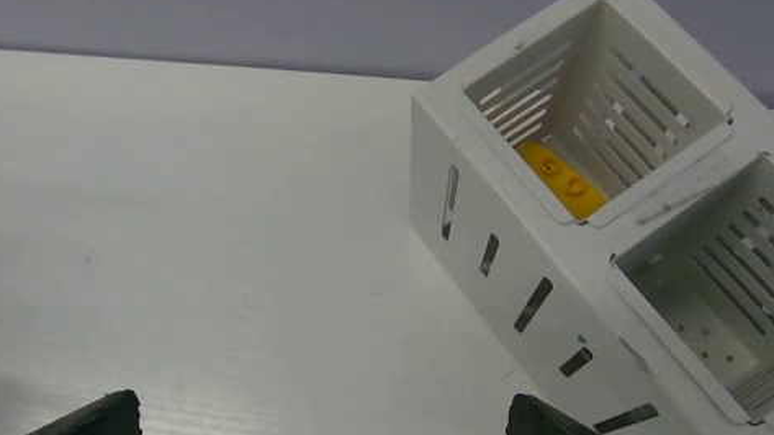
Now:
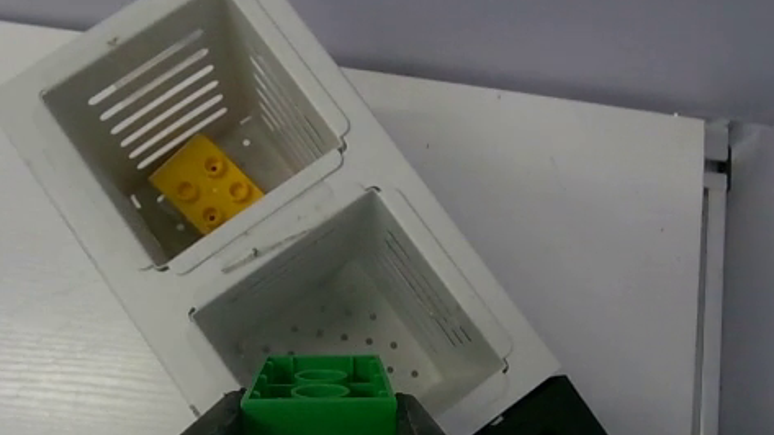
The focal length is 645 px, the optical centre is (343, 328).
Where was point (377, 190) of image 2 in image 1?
[767, 155]
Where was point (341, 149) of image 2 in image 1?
[729, 122]
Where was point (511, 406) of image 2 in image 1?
out of view
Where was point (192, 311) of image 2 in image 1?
[613, 257]
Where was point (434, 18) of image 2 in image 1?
[721, 42]
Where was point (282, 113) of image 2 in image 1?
[622, 114]
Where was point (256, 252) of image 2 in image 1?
[666, 207]
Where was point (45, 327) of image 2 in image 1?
[362, 323]
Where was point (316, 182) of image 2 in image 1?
[710, 150]
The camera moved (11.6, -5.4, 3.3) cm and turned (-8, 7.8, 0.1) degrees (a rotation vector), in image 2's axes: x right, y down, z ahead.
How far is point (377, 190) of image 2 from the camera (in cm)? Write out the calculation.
Same point in image 1: (767, 155)
Lens distortion: small
Corrected for the turn = (767, 155) rotated by (8, -7.8, -0.1) degrees = (667, 71)
Shift in x = 667 - 377 = 290 px
Pixels from centre = 667 - 343 = 324 px
Depth = (focal length * move right - pixels from centre * move ahead) / shift = (645 * 11.6 - 324 * 3.3) / 290 = (7482 - 1069.2) / 290 = 6412.8 / 290 = 22.1 cm
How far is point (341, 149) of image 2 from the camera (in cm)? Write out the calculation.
Same point in image 1: (729, 122)
Lens distortion: small
Corrected for the turn = (729, 122) rotated by (8, -7.8, -0.1) degrees = (635, 35)
Shift in x = 635 - 341 = 294 px
Pixels from centre = 635 - 343 = 292 px
Depth = (focal length * move right - pixels from centre * move ahead) / shift = (645 * 11.6 - 292 * 3.3) / 294 = (7482 - 963.6) / 294 = 6518.4 / 294 = 22.2 cm
